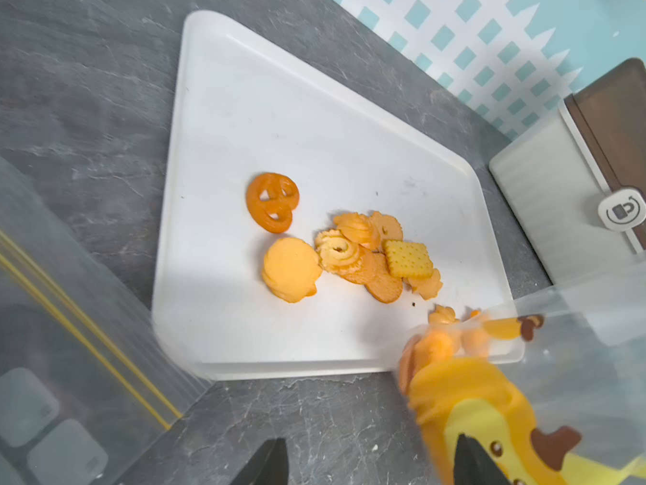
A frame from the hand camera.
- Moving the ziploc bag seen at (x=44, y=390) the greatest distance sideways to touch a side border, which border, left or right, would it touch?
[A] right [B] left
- A
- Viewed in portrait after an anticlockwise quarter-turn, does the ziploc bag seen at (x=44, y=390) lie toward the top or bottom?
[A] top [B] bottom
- B
